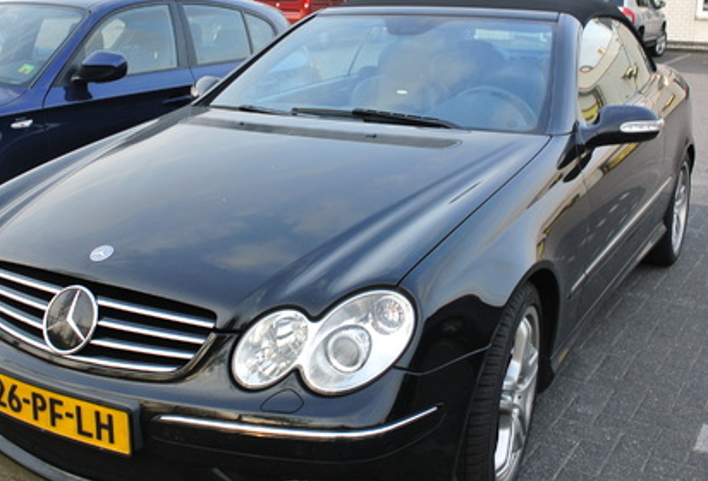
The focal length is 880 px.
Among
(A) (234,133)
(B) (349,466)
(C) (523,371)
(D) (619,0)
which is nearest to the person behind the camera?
(B) (349,466)

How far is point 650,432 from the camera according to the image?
331 centimetres

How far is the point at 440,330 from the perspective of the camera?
2.31 meters

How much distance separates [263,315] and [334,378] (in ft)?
0.80

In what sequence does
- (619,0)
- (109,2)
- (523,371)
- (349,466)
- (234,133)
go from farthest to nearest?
(619,0)
(109,2)
(234,133)
(523,371)
(349,466)

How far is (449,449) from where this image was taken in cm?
238

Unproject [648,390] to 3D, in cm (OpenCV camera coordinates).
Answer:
(121, 62, 366)

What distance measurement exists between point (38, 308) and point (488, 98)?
189 cm

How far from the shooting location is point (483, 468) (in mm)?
2559

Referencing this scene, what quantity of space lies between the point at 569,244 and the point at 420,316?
3.39 feet

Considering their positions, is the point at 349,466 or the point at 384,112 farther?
the point at 384,112

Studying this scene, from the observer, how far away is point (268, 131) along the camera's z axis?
11.2 feet

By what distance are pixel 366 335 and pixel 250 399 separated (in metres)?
0.33

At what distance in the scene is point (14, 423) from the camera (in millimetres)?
2431

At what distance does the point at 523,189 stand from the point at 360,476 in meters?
1.15

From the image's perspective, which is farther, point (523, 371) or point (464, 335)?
point (523, 371)

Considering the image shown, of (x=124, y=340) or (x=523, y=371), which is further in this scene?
(x=523, y=371)

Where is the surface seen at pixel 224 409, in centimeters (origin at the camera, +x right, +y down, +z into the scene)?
(-32, 41, 216)

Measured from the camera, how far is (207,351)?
224 cm

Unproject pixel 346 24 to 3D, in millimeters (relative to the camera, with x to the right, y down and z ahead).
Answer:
(-36, -1015, 4112)

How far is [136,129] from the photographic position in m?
3.74

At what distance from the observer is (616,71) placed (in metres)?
4.22

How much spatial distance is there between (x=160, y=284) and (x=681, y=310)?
318 centimetres
